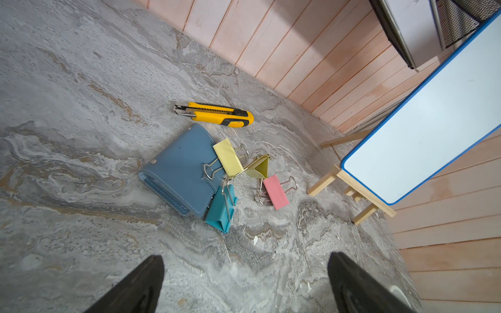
Relative to where the hand is now, is the wallet @ (174,176) left or right?
[A] right
[B] left
Answer: B
Lateral offset, tool tip to the teal clip?
[A] right 3 centimetres
[B] left 3 centimetres
Answer: B
how much further does the gripper need to advance to be level with the teal clip
[A] 10 centimetres
[B] 17 centimetres
Answer: A
would 20 centimetres of forward travel leave the gripper short of the wallet @ (174,176)
[A] No
[B] Yes
Answer: A
